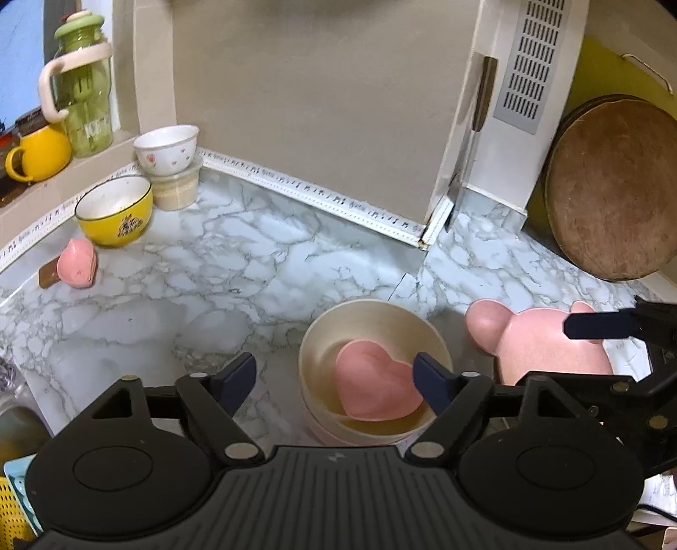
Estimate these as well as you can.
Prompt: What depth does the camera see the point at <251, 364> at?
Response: 5.4 in

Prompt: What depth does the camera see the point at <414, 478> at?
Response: 2.0 in

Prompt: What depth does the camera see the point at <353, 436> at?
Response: 7.4 in

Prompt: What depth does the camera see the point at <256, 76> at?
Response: 14.2 in

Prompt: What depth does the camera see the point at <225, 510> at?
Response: 1.6 in

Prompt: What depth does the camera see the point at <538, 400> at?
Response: 3.1 in

